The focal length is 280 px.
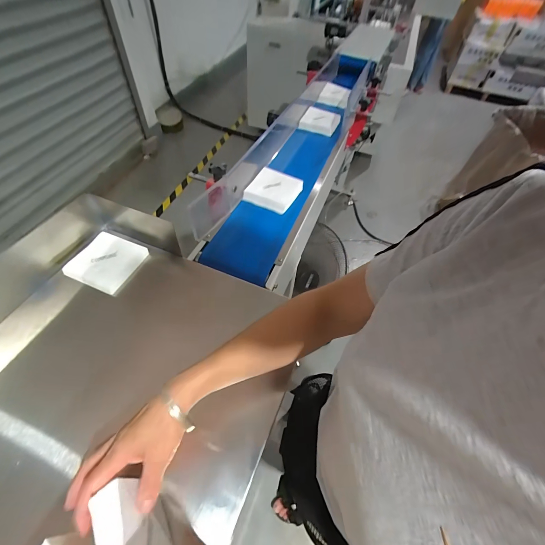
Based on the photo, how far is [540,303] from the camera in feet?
0.517

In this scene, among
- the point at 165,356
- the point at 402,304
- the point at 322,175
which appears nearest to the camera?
the point at 402,304

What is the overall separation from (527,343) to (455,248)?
0.079 meters

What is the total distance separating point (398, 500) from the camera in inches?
7.61

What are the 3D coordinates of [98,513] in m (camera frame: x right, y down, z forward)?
(-0.166, 0.230, 0.272)

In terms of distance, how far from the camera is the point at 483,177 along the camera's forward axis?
66.48 inches

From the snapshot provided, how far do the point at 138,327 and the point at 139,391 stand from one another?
114 mm

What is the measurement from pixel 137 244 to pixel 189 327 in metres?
0.212

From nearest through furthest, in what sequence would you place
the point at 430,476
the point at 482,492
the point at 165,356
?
1. the point at 482,492
2. the point at 430,476
3. the point at 165,356

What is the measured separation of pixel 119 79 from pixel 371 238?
1870 millimetres

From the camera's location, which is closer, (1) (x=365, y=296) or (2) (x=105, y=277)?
(1) (x=365, y=296)

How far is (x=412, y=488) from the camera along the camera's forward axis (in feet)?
0.625

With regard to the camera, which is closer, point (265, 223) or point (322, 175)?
point (265, 223)

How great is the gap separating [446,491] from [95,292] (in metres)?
0.589

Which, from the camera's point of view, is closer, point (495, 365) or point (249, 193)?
point (495, 365)

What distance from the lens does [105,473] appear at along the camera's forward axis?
0.948 ft

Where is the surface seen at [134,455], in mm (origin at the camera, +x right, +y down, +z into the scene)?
(-146, 193, 300)

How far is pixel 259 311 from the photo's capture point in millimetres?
573

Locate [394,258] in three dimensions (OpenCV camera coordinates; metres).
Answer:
(0.123, -0.014, 0.285)

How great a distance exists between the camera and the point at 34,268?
538 millimetres

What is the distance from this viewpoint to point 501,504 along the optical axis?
0.488 ft

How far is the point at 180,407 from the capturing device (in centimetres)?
32.1

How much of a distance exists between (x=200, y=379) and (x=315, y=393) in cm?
25.3
